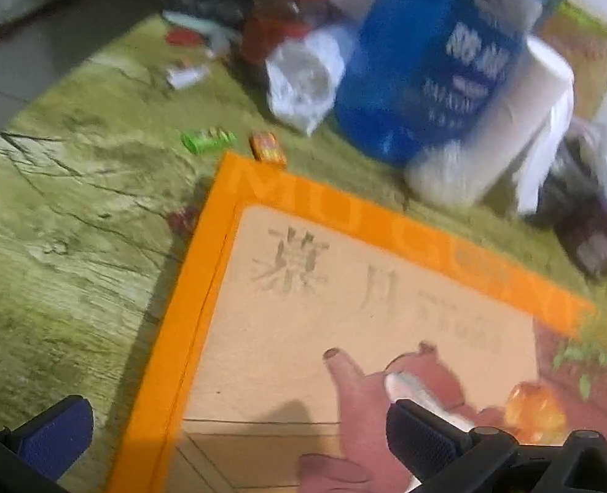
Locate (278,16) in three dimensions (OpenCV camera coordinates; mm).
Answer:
(-15, -189, 344)

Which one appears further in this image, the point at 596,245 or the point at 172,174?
the point at 596,245

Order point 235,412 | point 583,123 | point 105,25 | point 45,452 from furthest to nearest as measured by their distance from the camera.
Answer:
point 105,25
point 583,123
point 235,412
point 45,452

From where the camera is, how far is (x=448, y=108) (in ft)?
1.115

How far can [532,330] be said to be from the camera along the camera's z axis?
0.286 m

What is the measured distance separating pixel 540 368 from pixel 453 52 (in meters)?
0.227

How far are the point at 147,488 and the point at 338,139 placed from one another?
318 mm

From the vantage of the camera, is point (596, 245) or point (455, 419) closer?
point (455, 419)

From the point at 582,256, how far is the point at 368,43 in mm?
296

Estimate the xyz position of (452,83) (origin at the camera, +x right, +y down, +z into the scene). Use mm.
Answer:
(115, -125, 323)

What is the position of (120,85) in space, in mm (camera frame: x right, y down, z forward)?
(-149, -139, 350)

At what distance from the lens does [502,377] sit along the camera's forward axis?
251 mm

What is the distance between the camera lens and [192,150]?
0.323 m

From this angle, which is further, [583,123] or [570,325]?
[583,123]

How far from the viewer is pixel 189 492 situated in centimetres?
15.5

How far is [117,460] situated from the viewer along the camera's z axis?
0.153 m

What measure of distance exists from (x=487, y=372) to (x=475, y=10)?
0.242m

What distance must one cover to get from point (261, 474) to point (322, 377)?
55 millimetres

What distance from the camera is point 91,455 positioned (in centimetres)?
18.1

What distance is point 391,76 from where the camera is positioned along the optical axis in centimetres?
33.8

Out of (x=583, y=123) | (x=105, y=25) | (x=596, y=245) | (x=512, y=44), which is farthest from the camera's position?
(x=105, y=25)

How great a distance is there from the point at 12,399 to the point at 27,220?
4.52 inches

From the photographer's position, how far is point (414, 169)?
0.367 meters
